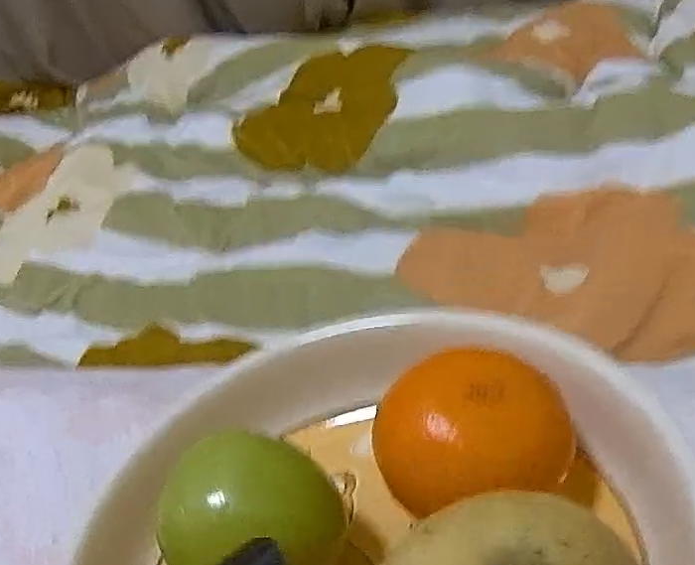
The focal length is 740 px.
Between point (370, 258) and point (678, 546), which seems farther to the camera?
point (370, 258)

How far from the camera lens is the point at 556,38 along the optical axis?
929 millimetres

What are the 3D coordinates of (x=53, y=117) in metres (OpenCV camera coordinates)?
(-0.594, -0.335, 1.375)

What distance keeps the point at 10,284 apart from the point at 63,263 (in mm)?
86

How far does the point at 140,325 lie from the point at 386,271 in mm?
266

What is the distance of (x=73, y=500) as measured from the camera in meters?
0.289

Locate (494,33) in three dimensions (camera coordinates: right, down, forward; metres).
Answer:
(0.207, -0.379, 1.058)

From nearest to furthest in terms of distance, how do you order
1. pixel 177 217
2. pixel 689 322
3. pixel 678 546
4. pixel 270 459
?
pixel 678 546 → pixel 270 459 → pixel 689 322 → pixel 177 217

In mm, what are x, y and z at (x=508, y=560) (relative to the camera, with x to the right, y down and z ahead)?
(31, 56, 139)

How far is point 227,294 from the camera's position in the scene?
70.0 centimetres

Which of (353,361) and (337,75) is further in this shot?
(337,75)

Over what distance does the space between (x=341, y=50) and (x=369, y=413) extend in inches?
32.05

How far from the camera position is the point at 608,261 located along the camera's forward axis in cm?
56.7

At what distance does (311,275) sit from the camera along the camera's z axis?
66.5 centimetres

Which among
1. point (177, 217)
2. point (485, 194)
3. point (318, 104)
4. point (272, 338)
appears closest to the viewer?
point (272, 338)

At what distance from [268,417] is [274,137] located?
2.325ft

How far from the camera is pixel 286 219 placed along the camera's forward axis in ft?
2.535

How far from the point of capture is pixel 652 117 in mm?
662

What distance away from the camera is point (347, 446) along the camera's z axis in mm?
257

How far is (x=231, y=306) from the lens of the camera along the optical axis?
2.240 feet

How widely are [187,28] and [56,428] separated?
46.12 inches

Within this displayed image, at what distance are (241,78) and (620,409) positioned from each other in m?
1.014

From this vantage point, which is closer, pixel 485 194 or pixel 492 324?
pixel 492 324
